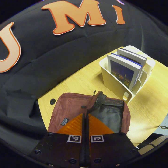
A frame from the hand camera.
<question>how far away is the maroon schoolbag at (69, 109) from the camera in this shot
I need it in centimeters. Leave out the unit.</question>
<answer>37.5</answer>
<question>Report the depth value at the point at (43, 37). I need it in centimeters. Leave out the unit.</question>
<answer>27.8</answer>
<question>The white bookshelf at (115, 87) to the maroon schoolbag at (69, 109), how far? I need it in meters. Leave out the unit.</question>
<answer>0.292</answer>
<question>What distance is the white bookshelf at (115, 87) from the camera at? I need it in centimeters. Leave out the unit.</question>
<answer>39.0</answer>
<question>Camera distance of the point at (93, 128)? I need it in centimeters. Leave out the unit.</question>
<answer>8.9</answer>
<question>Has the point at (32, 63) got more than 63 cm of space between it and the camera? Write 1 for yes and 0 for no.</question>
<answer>0</answer>
